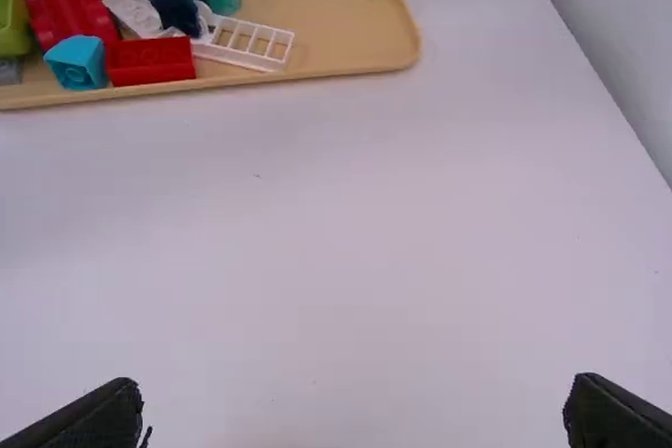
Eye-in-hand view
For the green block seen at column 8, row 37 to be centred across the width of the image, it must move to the right.
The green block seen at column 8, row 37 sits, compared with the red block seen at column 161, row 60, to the left in the photo.
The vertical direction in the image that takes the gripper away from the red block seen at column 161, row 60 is down.
